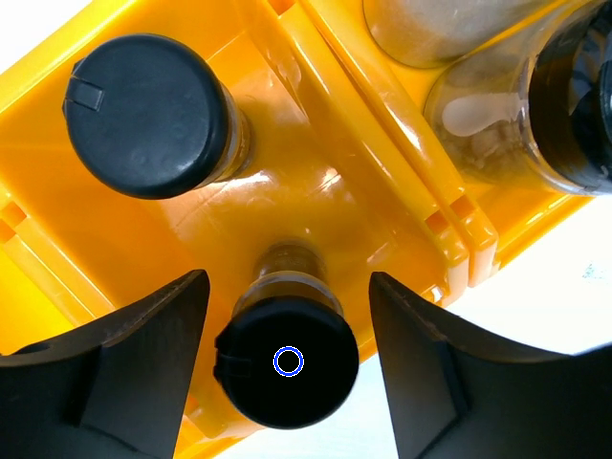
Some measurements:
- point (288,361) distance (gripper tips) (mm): 49
